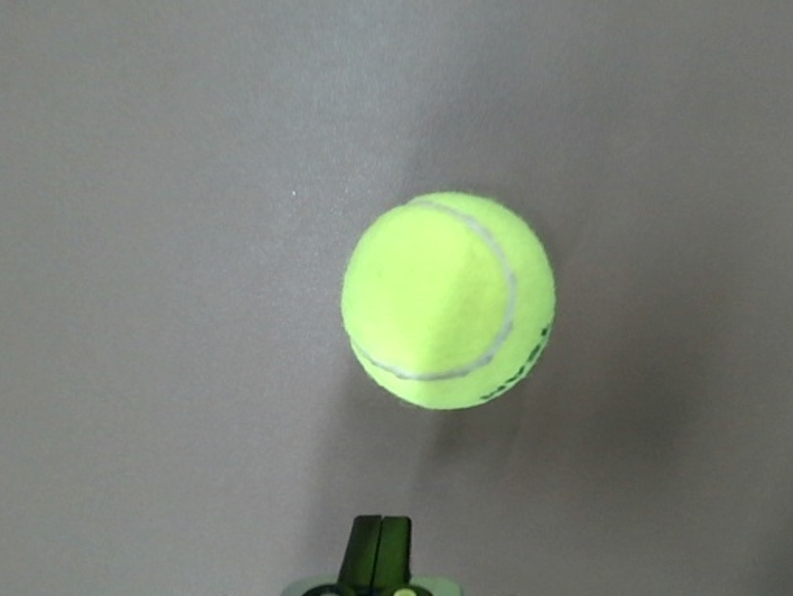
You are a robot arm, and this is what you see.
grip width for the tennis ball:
2.6 inches
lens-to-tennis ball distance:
6.6 inches
